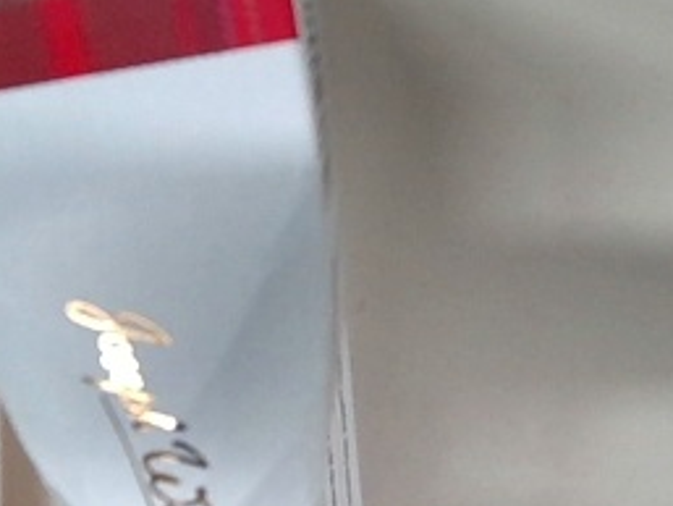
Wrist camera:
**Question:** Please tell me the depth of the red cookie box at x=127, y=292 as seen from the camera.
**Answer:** 10.0cm.

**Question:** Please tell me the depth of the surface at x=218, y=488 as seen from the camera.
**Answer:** 10.2cm.

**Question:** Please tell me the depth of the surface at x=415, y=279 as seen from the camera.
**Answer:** 20.9cm.

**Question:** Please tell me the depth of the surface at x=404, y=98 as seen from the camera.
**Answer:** 20.6cm.

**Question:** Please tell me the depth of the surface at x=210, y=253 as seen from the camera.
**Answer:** 10.1cm.

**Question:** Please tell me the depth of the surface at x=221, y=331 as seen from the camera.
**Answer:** 10.1cm.

